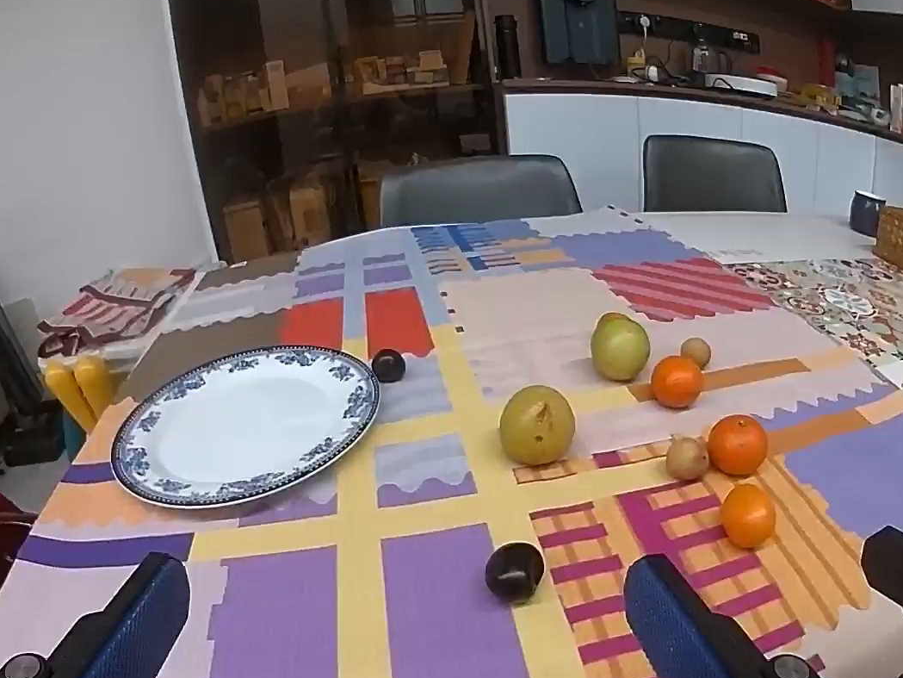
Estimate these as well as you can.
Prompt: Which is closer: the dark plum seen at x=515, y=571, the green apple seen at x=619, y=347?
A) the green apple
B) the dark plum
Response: B

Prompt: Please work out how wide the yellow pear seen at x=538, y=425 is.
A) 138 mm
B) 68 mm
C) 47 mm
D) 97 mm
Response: C

